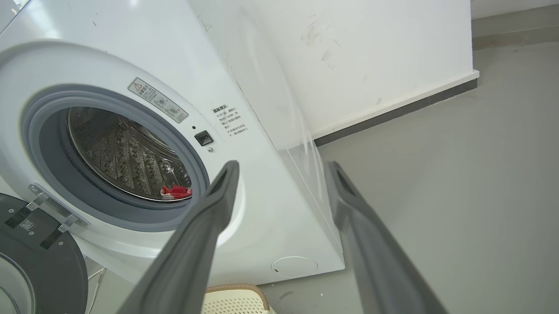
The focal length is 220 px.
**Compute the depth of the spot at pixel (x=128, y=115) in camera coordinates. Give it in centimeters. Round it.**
Roughly 32 cm.

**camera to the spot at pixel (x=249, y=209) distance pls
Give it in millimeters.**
Its depth is about 406 mm.

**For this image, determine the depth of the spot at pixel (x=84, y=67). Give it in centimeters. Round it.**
That's 28 cm.

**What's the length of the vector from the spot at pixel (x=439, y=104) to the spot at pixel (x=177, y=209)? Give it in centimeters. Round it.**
Roughly 102 cm in a straight line.

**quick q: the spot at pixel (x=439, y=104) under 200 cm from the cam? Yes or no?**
Yes

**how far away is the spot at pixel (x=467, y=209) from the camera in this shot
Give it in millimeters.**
Approximately 529 mm.

